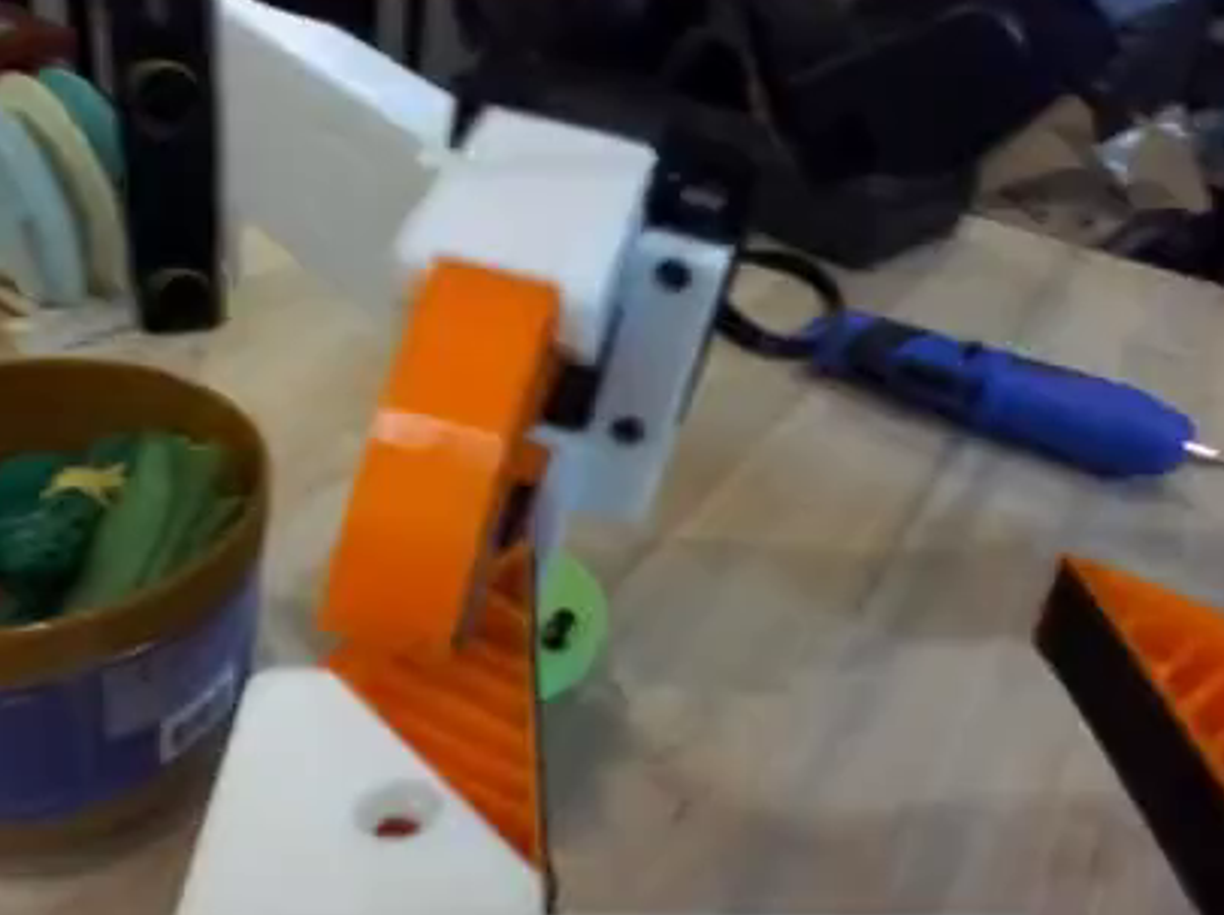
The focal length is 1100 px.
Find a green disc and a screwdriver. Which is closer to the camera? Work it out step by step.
Green disc: at (569, 638), depth ≈ 39.7 cm
Screwdriver: at (1053, 412), depth ≈ 56.3 cm
Compare the depths: 39.7 < 56.3
Closer: green disc
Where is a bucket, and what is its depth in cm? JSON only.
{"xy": [25, 732], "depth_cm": 27.5}
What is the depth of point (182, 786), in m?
0.337
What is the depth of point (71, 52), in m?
1.475
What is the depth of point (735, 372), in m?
0.630
